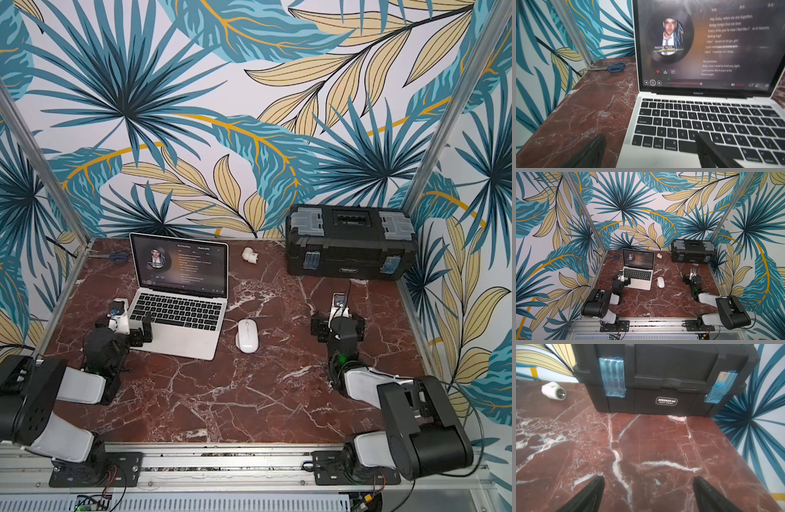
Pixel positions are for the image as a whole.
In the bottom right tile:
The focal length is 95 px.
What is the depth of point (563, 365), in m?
0.361
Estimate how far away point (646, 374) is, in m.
0.204
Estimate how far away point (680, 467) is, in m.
0.204
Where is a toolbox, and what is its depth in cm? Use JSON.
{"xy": [661, 380], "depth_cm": 21.4}
